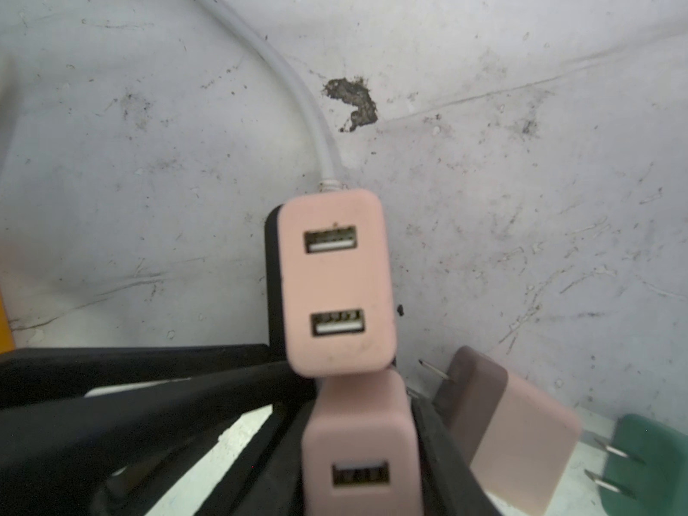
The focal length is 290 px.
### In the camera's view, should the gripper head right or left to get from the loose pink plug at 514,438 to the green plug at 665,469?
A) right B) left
A

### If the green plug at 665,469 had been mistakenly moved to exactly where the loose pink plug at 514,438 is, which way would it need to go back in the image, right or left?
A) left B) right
B

